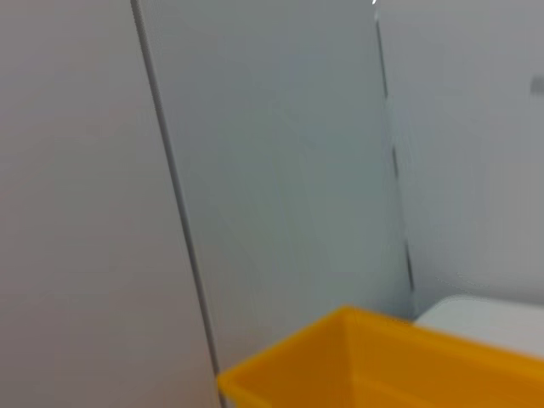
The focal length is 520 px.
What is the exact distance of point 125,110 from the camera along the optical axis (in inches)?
15.51

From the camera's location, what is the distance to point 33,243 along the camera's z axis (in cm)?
34.6

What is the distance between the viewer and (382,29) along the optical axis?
67.5 cm

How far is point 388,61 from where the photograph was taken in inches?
26.84

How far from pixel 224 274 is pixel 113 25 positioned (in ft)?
0.744

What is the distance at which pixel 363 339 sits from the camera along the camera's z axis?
0.429 m

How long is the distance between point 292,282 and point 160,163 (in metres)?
0.206

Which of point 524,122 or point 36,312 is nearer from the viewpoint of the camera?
point 36,312

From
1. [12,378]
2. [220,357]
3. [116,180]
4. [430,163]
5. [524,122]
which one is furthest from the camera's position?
[430,163]

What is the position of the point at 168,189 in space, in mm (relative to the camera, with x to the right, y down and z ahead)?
(-80, -14, 424)

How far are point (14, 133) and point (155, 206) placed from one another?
0.387 ft

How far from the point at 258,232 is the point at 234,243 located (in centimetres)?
3.5

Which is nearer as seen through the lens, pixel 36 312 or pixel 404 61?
pixel 36 312

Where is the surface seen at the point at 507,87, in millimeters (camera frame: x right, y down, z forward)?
(279, -137, 604)

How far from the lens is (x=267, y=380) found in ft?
1.270

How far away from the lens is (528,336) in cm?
57.7

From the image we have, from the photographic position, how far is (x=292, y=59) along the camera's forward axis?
0.543 metres

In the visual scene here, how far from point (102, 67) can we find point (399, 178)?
0.459 metres

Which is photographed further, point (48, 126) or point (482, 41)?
point (482, 41)

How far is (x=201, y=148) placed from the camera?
44.9 cm

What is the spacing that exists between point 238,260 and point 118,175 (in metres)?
0.147

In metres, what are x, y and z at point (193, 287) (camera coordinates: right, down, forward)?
(-0.063, 0.070, 0.445)

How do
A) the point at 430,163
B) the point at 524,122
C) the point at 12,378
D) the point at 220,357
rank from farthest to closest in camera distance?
1. the point at 430,163
2. the point at 524,122
3. the point at 220,357
4. the point at 12,378
